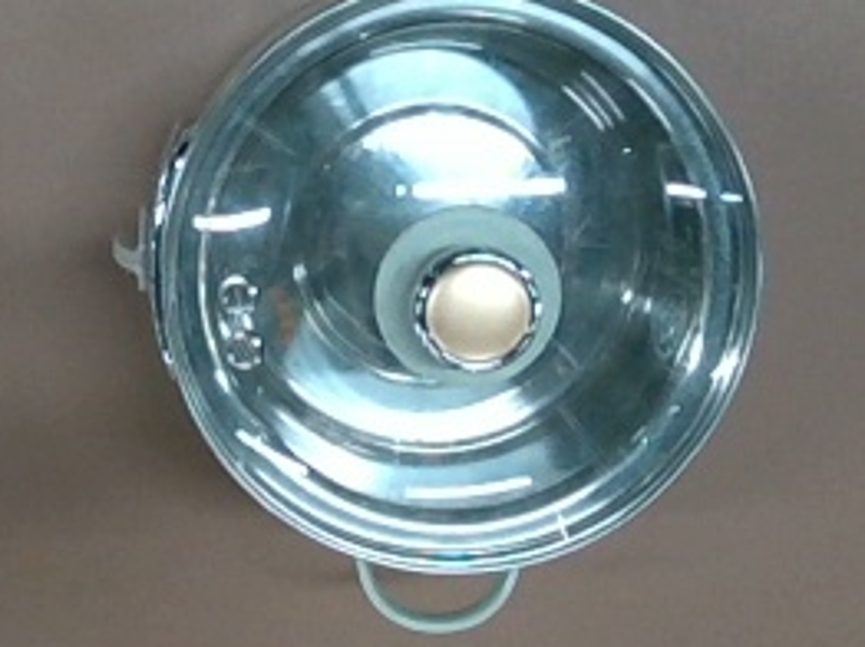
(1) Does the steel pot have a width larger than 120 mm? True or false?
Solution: True
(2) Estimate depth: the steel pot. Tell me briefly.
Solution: Roughly 472 mm.
